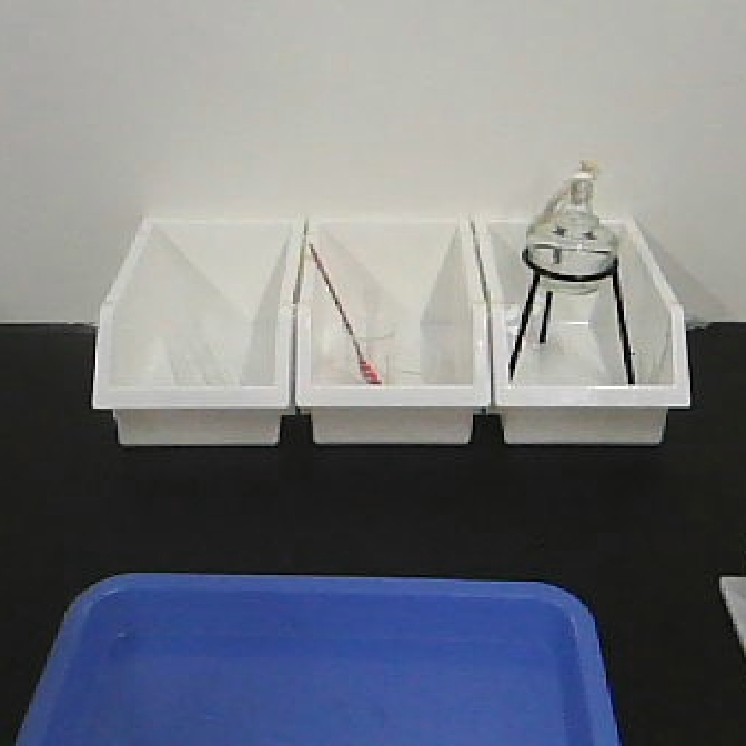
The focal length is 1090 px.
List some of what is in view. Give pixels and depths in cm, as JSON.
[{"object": "glass alcohol lamp", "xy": [569, 243], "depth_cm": 93.9}, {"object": "small glass beaker in bin", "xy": [376, 356], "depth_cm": 98.9}]
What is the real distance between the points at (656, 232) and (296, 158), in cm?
34.8
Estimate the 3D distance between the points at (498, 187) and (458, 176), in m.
0.039
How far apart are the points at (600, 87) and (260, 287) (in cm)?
37.0
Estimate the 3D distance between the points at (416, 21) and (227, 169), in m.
0.224
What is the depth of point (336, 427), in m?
0.891
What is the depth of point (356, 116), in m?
1.005
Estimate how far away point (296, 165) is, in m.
1.022
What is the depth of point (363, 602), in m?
0.706
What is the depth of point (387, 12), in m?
0.965
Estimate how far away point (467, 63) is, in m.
0.980
